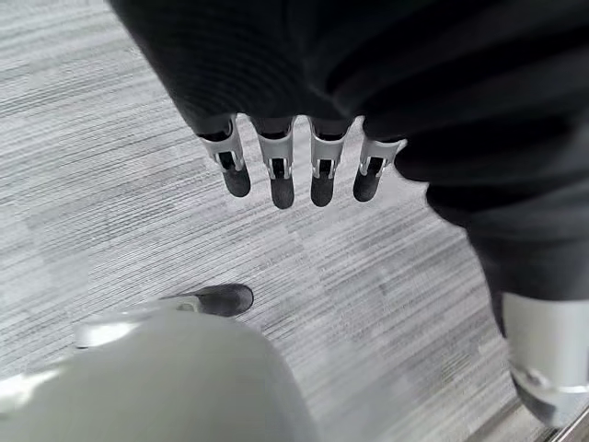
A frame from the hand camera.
(1) For this image, is pixel <443, 412> less than 300 mm away from the camera?
Solution: No.
(2) how far away is pixel <242, 202> from the camera in this shot
Solution: 556 mm.
(3) Which is the more distant of pixel <97, 181> and pixel <486, 274>?
Solution: Pixel <97, 181>.
(4) Tell me how far into the scene pixel <367, 222> sits, measured from the camera.
Solution: 611 mm.
